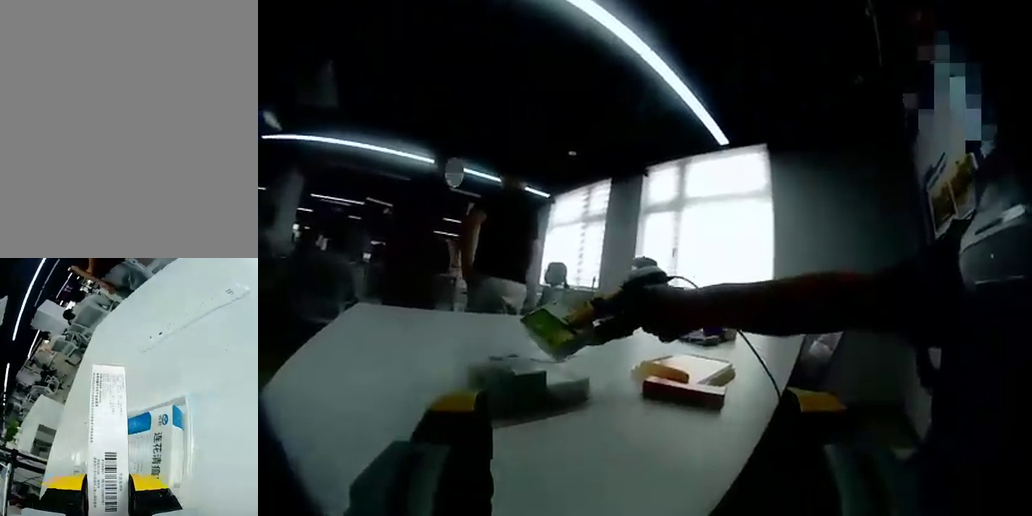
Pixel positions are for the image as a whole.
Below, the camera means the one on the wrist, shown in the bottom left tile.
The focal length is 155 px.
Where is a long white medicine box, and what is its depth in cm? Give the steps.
Location: (108, 436)
Edges: (88, 442), (127, 442)
Apparent size = 127 - 88 = 39 px
True size ≈ 2.8 cm
Distance = focal length * true size / apparent size = 155 * 2.8 / 39 = 11.1 cm
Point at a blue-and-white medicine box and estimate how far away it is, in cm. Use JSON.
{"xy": [157, 447], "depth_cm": 17.0}
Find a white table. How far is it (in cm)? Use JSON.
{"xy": [237, 368], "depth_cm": 14.5}
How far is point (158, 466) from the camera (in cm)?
15.7
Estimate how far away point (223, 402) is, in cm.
15.2
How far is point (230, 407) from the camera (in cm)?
14.1
